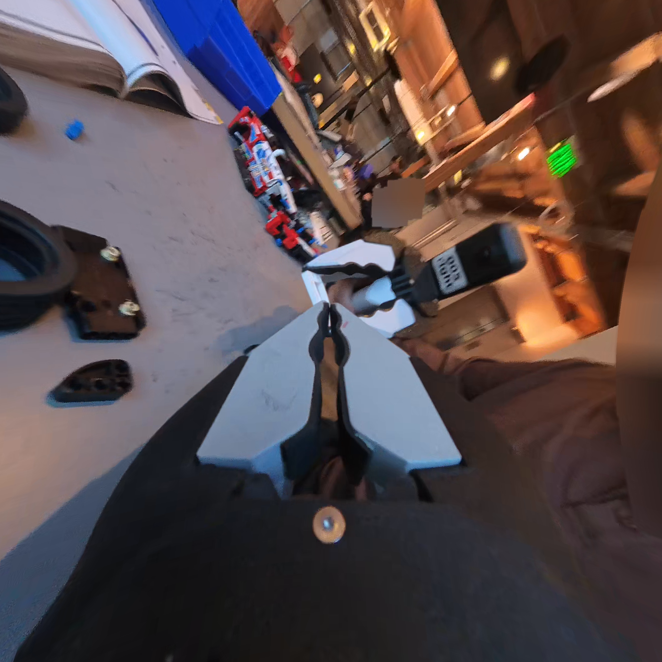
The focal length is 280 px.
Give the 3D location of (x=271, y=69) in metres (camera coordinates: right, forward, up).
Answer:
(-0.133, 0.622, 0.585)

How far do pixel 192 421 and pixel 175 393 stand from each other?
0.082 m

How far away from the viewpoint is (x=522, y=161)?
4260 mm

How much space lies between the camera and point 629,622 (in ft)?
0.535

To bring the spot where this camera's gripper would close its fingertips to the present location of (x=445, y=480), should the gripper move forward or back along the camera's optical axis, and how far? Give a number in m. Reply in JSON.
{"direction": "back", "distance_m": 0.092}

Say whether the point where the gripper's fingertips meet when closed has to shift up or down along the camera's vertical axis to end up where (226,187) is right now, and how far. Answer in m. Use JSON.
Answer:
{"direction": "up", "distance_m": 0.158}

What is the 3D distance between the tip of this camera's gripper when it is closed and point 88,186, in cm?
15.9

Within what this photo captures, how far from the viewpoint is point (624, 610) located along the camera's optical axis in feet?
0.550

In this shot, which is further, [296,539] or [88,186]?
[88,186]

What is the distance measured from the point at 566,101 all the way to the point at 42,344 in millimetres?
4662

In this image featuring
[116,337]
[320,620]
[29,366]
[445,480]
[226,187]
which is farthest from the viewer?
[226,187]

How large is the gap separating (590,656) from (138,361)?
164 mm

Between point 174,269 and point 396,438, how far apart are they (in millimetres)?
185

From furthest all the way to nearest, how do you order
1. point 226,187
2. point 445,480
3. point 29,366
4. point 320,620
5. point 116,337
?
1. point 226,187
2. point 116,337
3. point 29,366
4. point 445,480
5. point 320,620

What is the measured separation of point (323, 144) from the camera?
0.979 meters

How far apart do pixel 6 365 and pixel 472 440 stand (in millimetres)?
149

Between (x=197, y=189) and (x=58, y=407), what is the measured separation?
0.239m

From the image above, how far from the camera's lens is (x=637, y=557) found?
0.184 metres

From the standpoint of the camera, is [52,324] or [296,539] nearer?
[296,539]

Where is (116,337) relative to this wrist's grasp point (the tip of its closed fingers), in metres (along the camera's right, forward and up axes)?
(-0.099, -0.024, -0.018)

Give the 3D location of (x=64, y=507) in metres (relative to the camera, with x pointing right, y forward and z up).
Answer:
(-0.086, 0.090, -0.057)

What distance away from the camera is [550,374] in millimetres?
343

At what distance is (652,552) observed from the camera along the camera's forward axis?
18.3 centimetres

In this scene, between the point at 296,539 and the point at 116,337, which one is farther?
the point at 116,337

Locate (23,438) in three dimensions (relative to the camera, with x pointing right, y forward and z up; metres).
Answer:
(-0.099, 0.090, -0.035)

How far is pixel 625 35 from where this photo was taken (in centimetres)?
249.8

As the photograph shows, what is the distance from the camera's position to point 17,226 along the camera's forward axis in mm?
101
